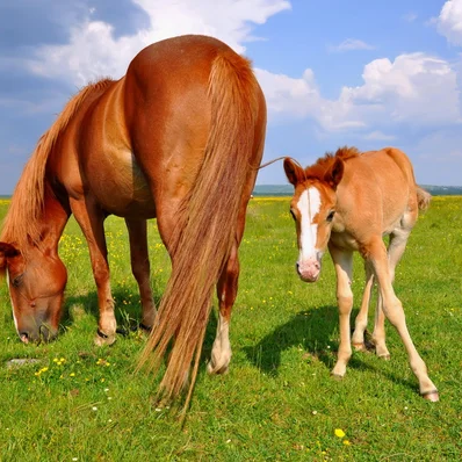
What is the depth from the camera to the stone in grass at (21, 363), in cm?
454.5
